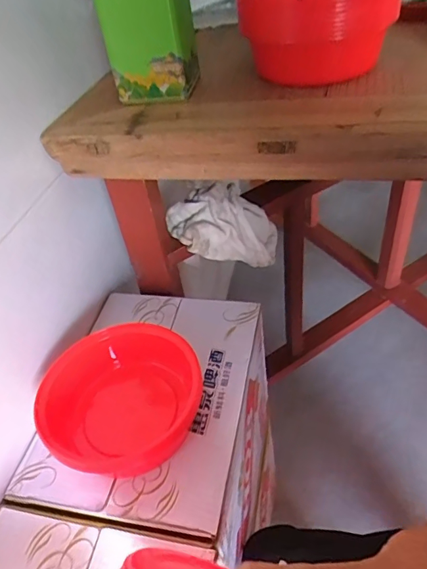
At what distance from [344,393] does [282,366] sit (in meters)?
0.243

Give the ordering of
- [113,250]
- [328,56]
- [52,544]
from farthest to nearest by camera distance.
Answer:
[113,250]
[328,56]
[52,544]

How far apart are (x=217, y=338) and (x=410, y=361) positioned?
0.848 m

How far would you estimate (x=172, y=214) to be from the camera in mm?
670

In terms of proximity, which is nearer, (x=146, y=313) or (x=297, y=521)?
(x=146, y=313)

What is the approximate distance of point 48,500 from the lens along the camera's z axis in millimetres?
448

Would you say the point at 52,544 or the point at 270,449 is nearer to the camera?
the point at 52,544

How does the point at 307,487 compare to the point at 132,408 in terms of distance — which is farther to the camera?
the point at 307,487

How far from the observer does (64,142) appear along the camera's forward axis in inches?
18.66

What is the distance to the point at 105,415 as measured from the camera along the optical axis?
19.35 inches

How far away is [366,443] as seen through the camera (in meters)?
1.066

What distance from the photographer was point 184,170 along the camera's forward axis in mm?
474

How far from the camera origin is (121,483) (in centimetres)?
45.0

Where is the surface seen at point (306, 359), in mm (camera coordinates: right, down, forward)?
(222, 180, 1069)

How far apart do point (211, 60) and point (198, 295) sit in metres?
0.573

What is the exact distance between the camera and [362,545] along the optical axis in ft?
1.707

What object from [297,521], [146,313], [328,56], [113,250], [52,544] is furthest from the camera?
[297,521]

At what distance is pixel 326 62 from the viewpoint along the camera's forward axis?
49.4 cm

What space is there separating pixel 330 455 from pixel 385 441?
14.6 cm

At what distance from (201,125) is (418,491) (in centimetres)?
93.5

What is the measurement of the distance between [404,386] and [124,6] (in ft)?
3.592

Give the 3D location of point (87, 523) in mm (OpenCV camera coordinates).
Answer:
(-122, 230, 430)

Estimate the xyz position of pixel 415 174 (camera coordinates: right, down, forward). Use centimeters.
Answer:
(19.4, -10.6, 43.0)
